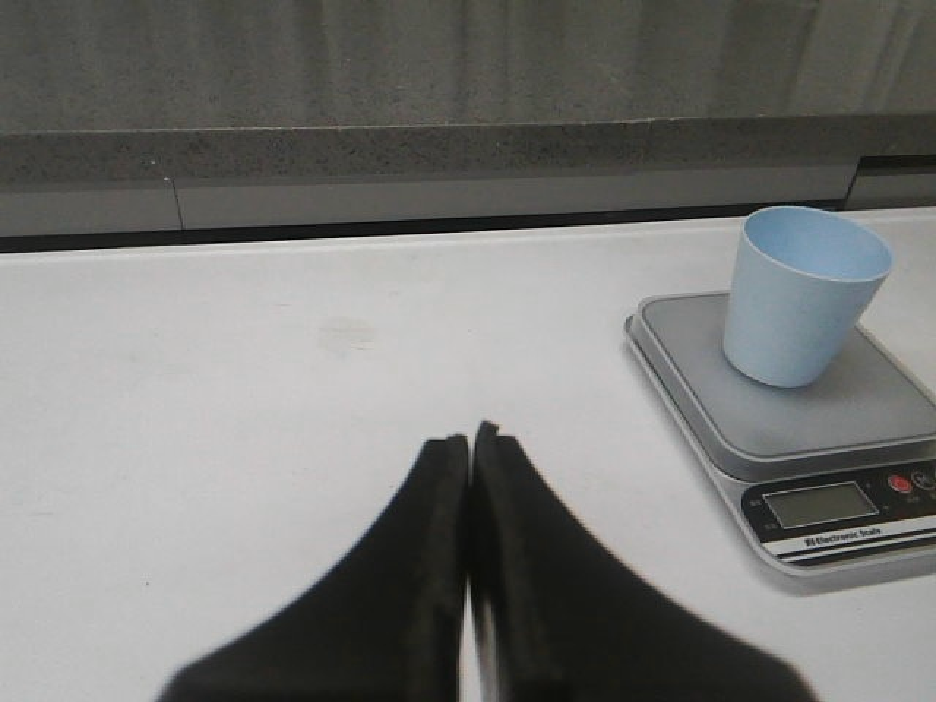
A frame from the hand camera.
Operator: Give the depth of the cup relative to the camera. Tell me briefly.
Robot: 36.7cm.
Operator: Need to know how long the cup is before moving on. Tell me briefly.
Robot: About 10.2cm.
